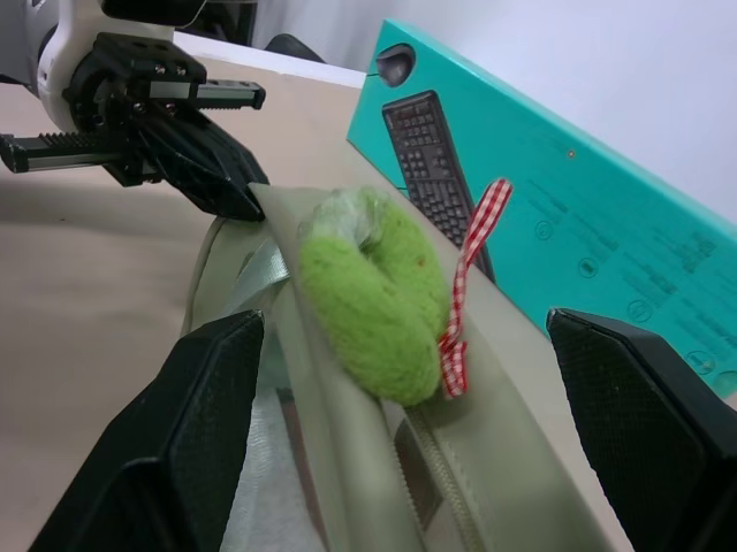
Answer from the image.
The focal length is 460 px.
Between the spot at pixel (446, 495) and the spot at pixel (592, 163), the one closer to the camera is the spot at pixel (446, 495).
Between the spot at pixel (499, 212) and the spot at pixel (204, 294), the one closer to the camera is the spot at pixel (499, 212).
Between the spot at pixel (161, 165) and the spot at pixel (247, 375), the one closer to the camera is the spot at pixel (247, 375).
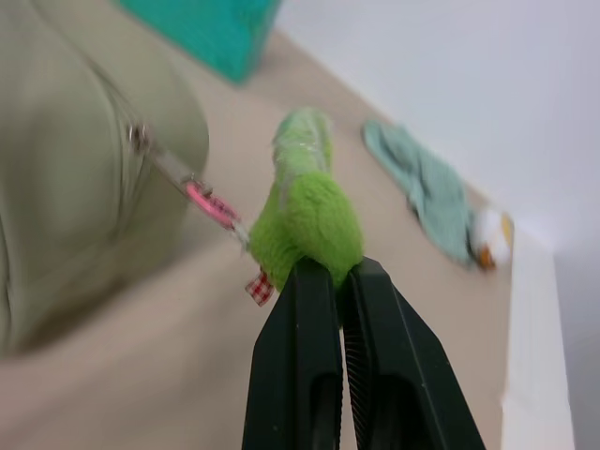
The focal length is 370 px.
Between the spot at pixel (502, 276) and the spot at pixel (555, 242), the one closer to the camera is the spot at pixel (502, 276).
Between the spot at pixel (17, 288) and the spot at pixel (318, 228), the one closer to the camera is the spot at pixel (318, 228).
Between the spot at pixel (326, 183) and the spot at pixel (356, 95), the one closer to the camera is the spot at pixel (326, 183).
